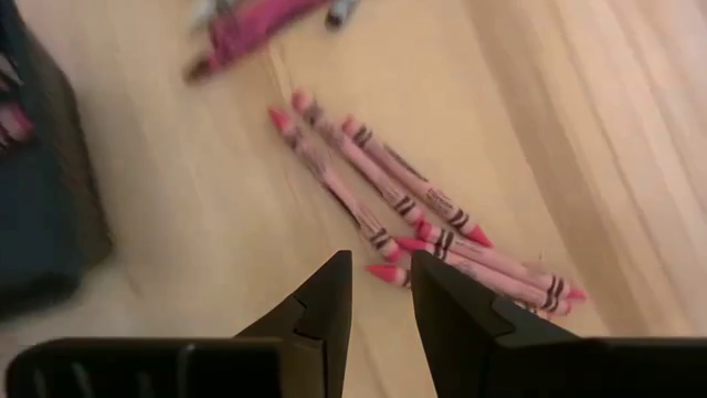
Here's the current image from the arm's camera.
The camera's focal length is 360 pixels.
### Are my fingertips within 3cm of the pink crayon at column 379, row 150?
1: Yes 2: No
2: No

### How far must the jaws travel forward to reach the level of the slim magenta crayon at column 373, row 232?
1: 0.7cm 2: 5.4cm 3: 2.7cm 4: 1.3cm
2: 5.4cm

